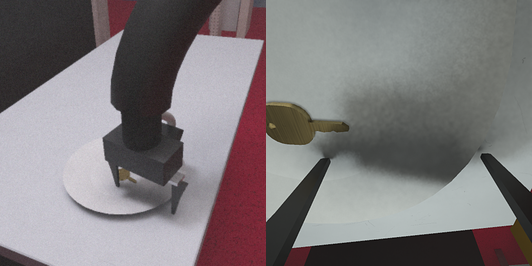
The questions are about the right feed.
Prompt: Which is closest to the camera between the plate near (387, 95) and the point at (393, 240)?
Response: I'd say the plate near (387, 95).

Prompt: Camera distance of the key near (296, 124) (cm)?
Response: It's about 7.7 cm away.

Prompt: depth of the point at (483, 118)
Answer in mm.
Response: 67 mm.

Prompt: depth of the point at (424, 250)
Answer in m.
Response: Roughly 0.427 m.

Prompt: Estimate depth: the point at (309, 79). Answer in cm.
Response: Close to 6.7 cm.

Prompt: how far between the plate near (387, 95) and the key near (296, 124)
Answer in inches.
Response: 2.0 in

